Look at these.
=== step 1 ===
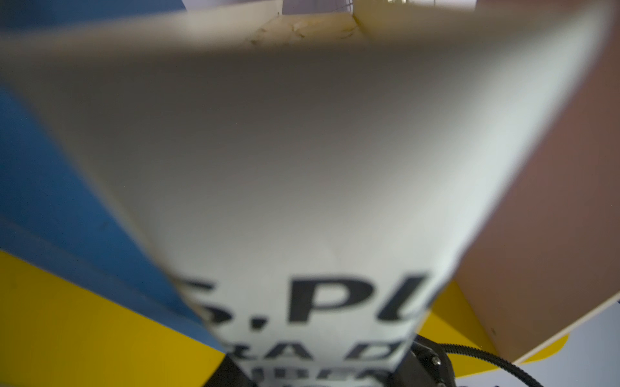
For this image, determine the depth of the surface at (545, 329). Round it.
~9 inches

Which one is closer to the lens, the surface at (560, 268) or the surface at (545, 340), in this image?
the surface at (560, 268)

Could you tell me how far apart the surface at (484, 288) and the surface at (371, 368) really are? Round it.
~14 inches

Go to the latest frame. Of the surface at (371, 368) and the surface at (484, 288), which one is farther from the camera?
the surface at (484, 288)

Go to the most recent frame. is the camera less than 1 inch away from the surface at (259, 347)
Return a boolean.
false

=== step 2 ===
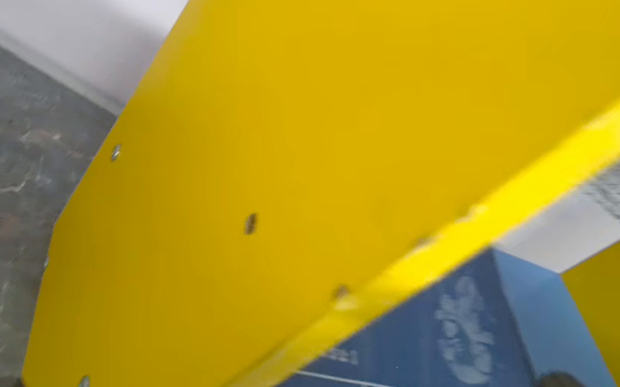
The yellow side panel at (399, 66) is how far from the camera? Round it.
~4 inches

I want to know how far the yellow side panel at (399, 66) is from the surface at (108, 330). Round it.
~7 inches

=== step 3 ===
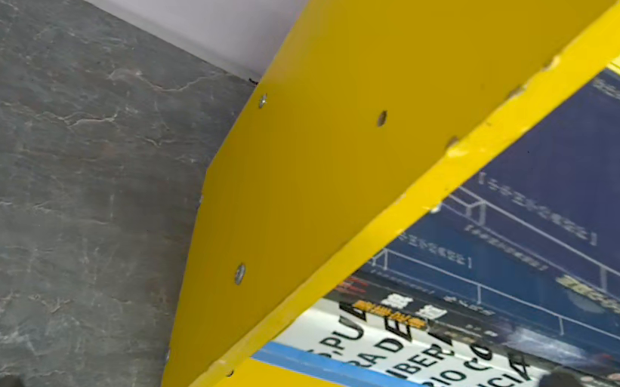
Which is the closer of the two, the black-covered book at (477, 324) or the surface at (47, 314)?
the black-covered book at (477, 324)

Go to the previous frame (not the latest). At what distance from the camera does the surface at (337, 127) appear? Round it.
~5 inches

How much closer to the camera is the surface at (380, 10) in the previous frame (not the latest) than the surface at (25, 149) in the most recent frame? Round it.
11 inches

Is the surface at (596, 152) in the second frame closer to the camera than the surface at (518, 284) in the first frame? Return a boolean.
true

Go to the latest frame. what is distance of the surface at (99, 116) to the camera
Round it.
~18 inches

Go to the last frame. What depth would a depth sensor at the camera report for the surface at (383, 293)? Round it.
~9 inches

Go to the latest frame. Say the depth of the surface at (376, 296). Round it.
~9 inches

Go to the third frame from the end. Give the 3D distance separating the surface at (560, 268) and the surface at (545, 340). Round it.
~4 inches

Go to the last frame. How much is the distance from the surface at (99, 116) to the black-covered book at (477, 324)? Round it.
~14 inches

